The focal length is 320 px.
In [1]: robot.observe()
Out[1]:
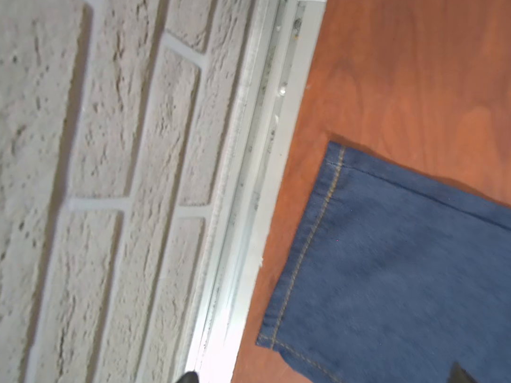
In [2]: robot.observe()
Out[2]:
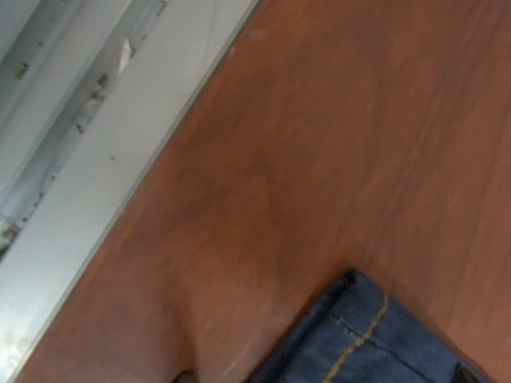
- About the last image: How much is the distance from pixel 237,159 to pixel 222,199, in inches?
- 0.5 inches
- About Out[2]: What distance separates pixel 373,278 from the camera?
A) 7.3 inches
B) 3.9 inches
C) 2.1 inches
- B)
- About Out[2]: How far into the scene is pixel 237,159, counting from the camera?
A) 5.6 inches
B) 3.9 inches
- B)
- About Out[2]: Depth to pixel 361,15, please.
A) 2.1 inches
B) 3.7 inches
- B)
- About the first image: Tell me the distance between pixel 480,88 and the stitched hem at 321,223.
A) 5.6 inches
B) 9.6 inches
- A)
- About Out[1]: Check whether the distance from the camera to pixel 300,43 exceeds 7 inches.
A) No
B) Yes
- B)
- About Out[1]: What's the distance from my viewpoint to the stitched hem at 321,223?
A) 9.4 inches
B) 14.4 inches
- A)
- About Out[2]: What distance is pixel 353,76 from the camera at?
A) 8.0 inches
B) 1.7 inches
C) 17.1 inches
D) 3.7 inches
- D)
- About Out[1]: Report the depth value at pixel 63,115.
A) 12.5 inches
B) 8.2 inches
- B)
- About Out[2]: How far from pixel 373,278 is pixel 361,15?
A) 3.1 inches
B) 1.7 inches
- A)
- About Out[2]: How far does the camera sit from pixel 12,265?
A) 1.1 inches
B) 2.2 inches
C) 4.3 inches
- C)
